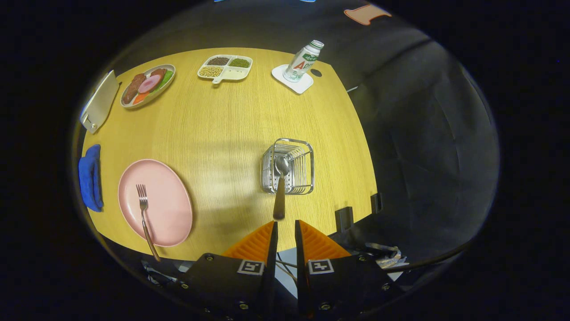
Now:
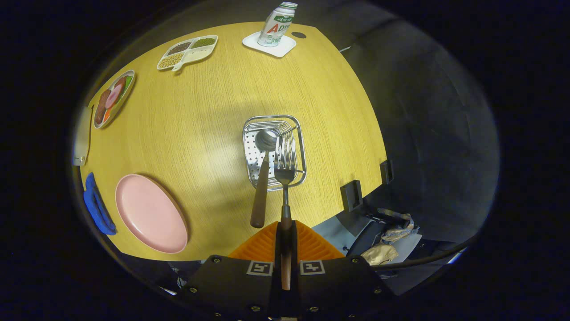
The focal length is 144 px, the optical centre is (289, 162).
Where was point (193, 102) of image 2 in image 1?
[226, 117]
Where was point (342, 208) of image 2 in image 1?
[335, 230]
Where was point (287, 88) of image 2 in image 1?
[302, 122]
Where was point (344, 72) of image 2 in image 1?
[348, 113]
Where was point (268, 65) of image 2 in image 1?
[289, 100]
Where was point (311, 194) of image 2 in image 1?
[310, 213]
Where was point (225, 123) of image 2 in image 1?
[250, 141]
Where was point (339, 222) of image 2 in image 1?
hidden
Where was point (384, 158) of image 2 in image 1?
[375, 192]
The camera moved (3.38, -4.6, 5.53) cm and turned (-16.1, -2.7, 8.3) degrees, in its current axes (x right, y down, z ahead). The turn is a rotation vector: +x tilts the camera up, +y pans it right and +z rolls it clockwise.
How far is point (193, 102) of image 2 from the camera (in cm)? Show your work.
In image 1: (226, 117)
Lens distortion: too large to triangulate
Estimated depth ≈ 22.7 cm
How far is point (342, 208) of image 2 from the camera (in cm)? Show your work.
In image 1: (335, 230)
Lens distortion: too large to triangulate
Estimated depth ≈ 34.9 cm
